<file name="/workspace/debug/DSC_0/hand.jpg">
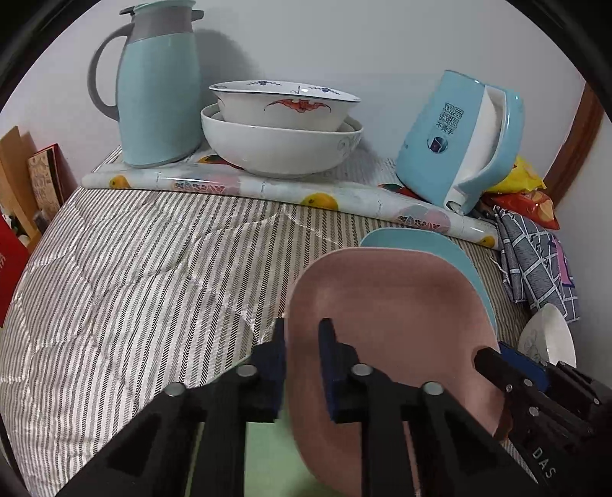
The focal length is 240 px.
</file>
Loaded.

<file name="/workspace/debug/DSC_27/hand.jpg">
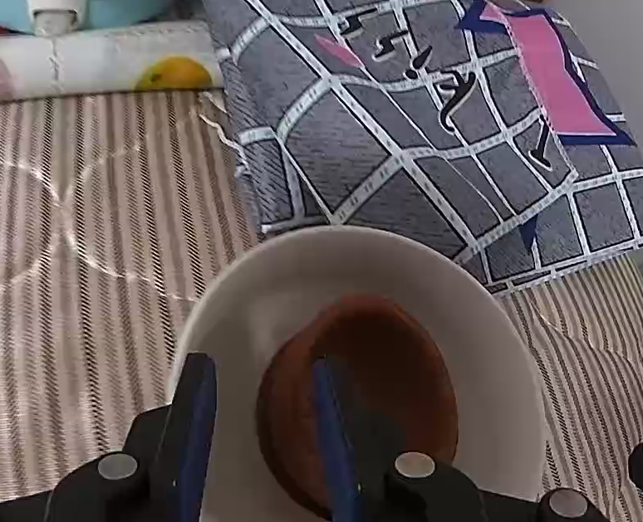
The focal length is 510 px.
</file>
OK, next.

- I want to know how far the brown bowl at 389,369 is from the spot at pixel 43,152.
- 18.2 centimetres
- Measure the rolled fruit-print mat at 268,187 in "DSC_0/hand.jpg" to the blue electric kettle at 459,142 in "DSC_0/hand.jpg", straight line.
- 24.1 centimetres
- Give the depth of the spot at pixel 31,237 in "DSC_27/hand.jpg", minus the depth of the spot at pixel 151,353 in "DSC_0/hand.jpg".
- 5.4 centimetres
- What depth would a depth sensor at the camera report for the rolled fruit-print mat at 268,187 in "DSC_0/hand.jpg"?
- 22.8 centimetres
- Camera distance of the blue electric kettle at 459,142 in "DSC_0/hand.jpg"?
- 21.3 centimetres
